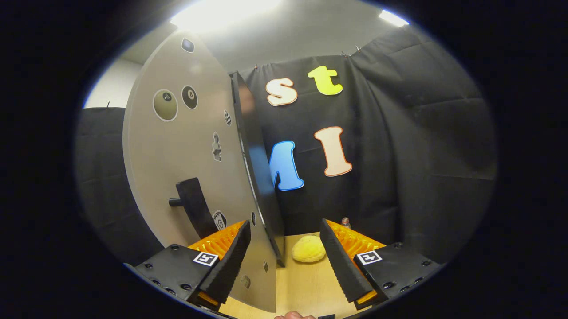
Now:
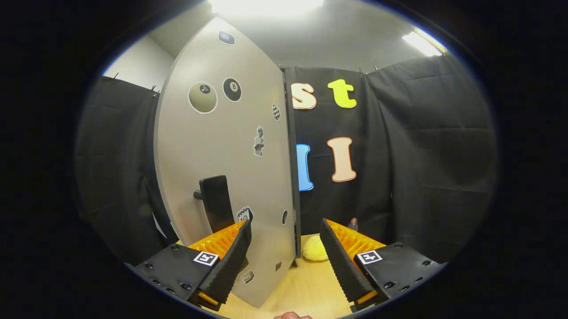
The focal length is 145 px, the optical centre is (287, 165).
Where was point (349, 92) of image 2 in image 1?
[332, 78]
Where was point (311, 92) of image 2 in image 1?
[291, 85]
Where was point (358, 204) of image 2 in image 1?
[360, 198]
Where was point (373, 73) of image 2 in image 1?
[356, 54]
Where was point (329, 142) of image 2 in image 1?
[316, 135]
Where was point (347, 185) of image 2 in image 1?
[343, 179]
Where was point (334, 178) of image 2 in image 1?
[327, 172]
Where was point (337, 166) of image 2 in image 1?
[328, 159]
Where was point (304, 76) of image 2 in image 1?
[281, 71]
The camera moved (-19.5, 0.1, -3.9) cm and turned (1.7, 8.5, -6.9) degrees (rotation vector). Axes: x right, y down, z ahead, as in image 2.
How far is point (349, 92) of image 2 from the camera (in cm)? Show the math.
Match in image 1: (332, 78)
Lens distortion: too large to triangulate
Depth ≈ 88.7 cm
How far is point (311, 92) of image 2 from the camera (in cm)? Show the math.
Match in image 1: (291, 85)
Lens distortion: too large to triangulate
Depth ≈ 87.7 cm
